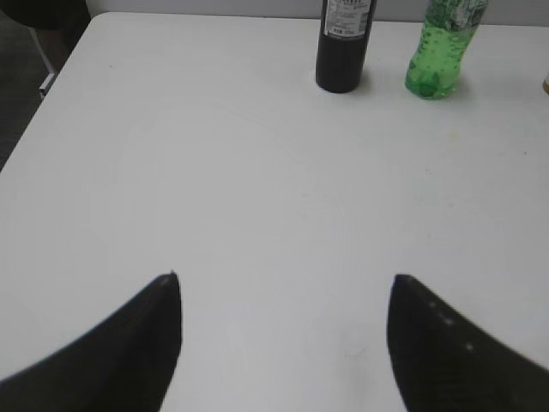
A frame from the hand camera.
Do you have the wine bottle in sight? (yes/no) -> yes
Give a pixel on a green bottle, and its distance along the optical axis in mm. Don't guess: give "skip" if it isn't shown. -> 442,47, 482mm
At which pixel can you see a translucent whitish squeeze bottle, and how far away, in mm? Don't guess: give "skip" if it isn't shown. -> skip
distance from camera to the point at 7,99? No need to be exact. -> 1672mm or so.
